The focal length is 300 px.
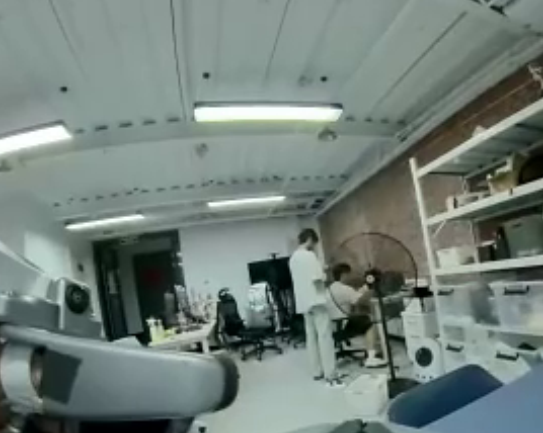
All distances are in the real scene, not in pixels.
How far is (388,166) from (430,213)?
108.3cm

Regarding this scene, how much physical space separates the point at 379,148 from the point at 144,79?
115.46 inches

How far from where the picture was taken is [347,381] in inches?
106.42

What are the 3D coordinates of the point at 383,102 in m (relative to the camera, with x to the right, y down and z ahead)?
(1.128, -1.255, 3.093)

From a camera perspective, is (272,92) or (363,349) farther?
(363,349)

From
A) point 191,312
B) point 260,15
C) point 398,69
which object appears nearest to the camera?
point 260,15

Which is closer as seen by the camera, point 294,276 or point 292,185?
point 294,276

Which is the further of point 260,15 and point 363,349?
point 363,349

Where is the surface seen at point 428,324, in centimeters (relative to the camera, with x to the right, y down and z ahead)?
(141.5, 98.2, 242.6)

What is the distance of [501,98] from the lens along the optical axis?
2.06 meters

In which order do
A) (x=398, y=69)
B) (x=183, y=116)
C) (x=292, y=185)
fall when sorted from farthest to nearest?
(x=292, y=185) > (x=183, y=116) > (x=398, y=69)

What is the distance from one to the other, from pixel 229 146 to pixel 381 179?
2048mm

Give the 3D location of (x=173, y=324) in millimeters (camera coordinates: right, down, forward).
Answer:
(-1280, 1309, 3789)

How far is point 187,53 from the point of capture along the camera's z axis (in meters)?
2.29

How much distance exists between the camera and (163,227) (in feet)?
18.24

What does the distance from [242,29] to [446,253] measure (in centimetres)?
218.4

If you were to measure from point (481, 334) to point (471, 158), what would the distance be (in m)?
1.32

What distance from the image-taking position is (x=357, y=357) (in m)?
3.37

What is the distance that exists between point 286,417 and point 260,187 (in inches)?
145.27

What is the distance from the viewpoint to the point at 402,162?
3.59m

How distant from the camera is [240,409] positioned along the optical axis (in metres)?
2.56

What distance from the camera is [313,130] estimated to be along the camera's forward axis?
328.0 cm

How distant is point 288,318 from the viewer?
4.92m
